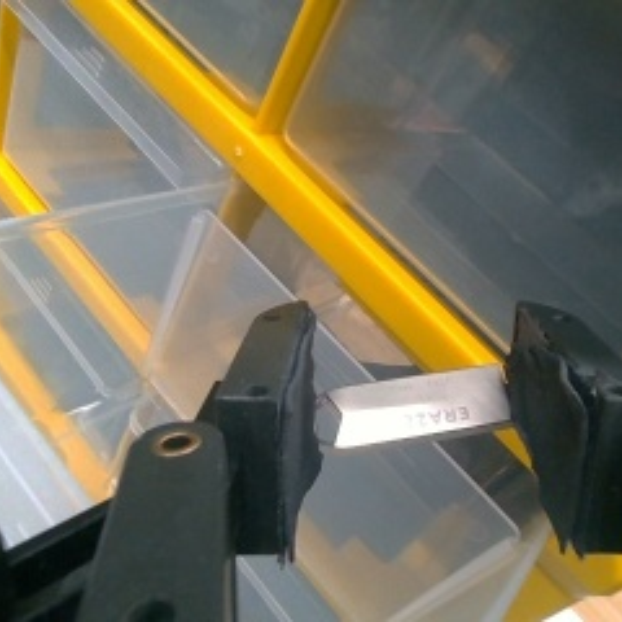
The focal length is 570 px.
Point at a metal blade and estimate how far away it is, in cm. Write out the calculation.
Location: (452, 403)
Edge pixels: (326, 420), (503, 395)
Size in the image = sqrt((503 - 326)^2 + (420 - 395)^2) = 179 px
Actual size ≈ 3.0 cm
Distance from the camera = focal length * actual size / size in the image = 570 * 3.0 / 179 = 9.6 cm
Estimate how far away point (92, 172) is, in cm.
20.0
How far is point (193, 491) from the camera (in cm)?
6.0
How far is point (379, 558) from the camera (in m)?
0.164
